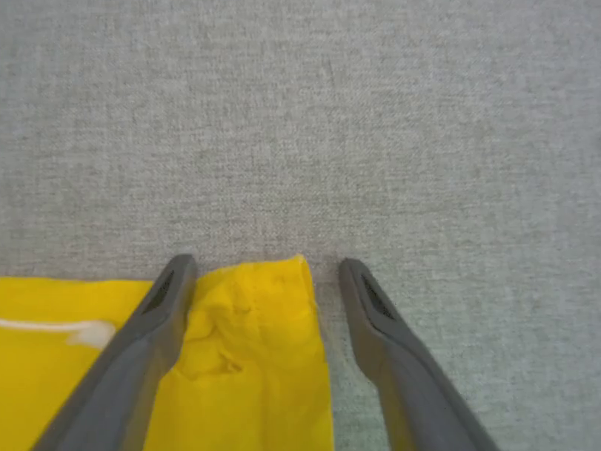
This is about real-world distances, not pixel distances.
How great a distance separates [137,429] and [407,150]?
9.9cm

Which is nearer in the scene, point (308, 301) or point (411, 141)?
point (308, 301)

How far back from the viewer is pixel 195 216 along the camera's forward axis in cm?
10.1

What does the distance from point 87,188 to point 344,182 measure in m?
0.075

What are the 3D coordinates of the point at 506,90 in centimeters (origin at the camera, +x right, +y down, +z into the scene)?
(6.4, -4.2, 12.2)

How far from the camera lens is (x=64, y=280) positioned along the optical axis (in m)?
0.093

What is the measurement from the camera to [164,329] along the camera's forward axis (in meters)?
0.076

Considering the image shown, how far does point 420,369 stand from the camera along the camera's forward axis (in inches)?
2.85

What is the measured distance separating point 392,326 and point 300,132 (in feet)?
0.196

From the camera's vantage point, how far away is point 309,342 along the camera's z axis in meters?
0.092

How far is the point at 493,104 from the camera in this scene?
0.120 meters

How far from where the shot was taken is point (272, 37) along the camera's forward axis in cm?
11.5

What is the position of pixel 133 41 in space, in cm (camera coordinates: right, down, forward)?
(-5.2, -5.8, 11.0)

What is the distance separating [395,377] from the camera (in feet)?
0.238

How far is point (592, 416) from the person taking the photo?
109 millimetres

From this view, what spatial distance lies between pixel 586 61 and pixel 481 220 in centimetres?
6.8

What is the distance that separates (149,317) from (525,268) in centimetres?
10.3

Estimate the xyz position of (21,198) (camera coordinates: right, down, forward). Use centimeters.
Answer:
(-8.0, -0.8, 9.6)

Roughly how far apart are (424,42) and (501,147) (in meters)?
0.040
